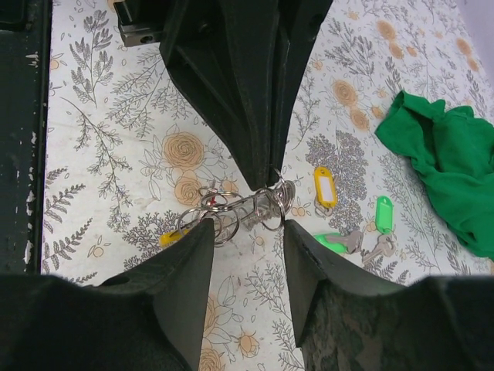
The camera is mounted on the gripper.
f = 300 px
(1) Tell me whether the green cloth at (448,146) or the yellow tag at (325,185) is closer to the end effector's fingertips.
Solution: The yellow tag is nearer.
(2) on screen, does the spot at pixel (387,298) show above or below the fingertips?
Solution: In the image, the spot at pixel (387,298) is below the fingertips.
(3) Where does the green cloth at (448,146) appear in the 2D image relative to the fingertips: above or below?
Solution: In the 2D image, the green cloth at (448,146) is above the fingertips.
